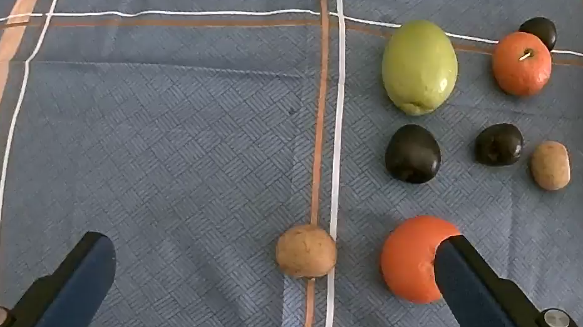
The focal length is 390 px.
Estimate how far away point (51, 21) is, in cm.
23.6
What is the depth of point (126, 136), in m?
0.203
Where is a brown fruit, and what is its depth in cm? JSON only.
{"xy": [304, 251], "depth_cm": 16.0}
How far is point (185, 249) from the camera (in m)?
0.181
